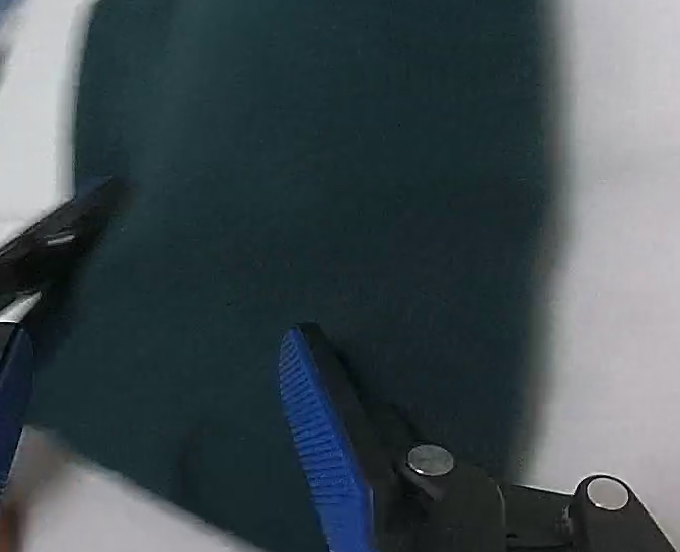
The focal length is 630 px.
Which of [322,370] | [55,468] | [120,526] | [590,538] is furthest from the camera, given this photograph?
[55,468]

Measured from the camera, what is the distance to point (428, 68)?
145mm

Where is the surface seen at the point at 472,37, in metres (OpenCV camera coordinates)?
(0.034, -0.055, 0.143)

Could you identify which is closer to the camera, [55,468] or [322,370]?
[322,370]

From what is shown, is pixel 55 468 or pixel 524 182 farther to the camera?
pixel 55 468

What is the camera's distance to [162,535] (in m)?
0.186

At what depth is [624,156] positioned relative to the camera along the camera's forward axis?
123 millimetres

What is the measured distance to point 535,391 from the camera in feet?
0.405

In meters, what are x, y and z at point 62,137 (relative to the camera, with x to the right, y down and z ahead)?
(-0.194, -0.097, 0.405)

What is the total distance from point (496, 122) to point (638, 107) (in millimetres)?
34

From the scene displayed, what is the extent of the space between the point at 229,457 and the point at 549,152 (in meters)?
0.113

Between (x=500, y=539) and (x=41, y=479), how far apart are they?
9.69 inches

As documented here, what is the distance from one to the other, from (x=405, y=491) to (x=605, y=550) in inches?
1.13

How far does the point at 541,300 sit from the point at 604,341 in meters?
0.018

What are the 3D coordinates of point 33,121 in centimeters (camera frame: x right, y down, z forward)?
(-26.1, -13.2, 48.5)

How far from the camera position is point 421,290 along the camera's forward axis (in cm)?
13.8

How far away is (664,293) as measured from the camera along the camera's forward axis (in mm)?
111

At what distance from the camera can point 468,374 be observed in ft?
0.419

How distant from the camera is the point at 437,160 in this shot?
142 mm

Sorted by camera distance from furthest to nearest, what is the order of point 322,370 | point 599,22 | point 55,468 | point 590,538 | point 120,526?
1. point 55,468
2. point 120,526
3. point 599,22
4. point 322,370
5. point 590,538

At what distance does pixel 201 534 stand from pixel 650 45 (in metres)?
0.174

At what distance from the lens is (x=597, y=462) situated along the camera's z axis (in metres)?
0.110

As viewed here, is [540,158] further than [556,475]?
Yes
